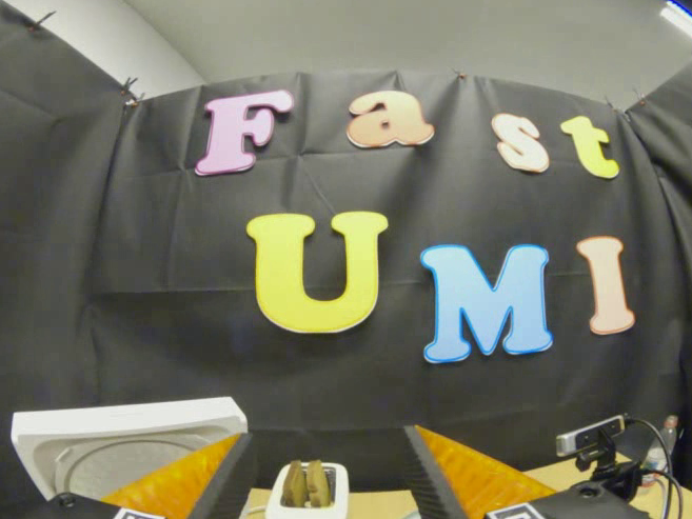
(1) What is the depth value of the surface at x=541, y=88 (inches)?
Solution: 38.8
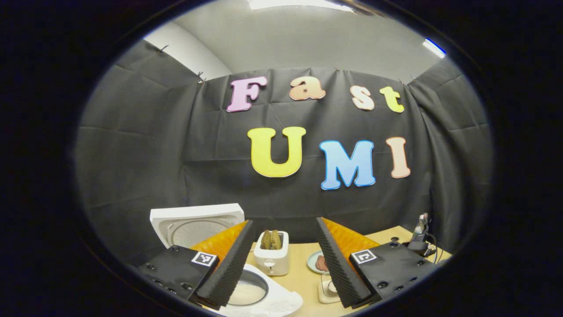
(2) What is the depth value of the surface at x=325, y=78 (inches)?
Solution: 35.3
